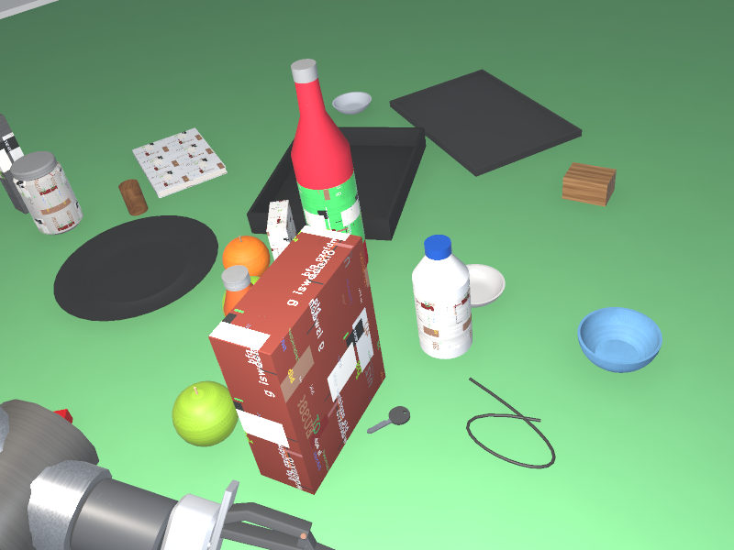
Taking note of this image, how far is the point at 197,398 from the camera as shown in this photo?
785 mm

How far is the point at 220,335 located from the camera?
64.3cm

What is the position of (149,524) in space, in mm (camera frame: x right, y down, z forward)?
(-167, 192, 557)

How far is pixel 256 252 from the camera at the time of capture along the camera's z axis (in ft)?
3.282

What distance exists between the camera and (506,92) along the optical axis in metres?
1.367

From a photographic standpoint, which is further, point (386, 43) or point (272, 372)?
point (386, 43)

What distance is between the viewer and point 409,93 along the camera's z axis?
55.91 inches

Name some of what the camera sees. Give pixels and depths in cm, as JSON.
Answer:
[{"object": "block", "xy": [589, 183], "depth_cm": 105.0}, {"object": "jar", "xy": [46, 192], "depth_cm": 114.3}, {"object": "bottle", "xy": [323, 160], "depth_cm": 89.3}]

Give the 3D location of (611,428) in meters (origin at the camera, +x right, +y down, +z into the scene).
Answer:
(0.258, 0.162, 0.766)

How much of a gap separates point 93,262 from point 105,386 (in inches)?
10.54

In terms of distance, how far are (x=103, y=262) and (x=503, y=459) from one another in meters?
0.687

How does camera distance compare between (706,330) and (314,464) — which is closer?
(314,464)

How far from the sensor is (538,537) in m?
0.683

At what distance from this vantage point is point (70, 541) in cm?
55.9

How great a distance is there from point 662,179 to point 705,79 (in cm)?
34.4

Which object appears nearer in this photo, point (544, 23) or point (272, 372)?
point (272, 372)

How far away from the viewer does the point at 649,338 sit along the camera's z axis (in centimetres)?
83.0

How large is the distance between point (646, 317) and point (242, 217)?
633 mm
